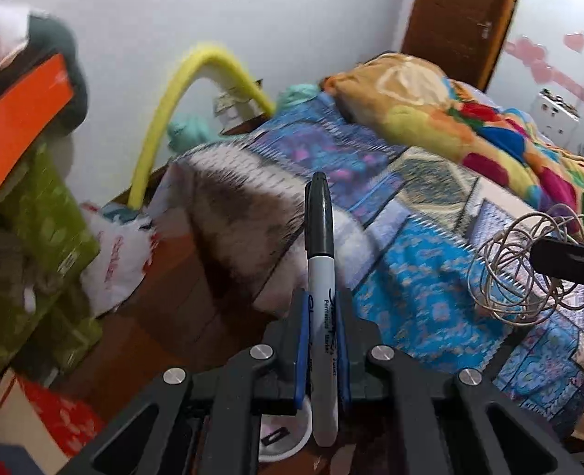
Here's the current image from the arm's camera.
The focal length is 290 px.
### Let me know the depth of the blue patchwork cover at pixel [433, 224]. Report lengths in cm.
43

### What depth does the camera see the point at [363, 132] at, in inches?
24

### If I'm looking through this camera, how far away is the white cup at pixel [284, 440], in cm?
55

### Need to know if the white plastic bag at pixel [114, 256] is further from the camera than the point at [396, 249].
yes

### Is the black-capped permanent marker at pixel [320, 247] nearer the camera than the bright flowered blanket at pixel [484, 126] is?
yes

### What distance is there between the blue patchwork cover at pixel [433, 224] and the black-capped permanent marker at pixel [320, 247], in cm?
37

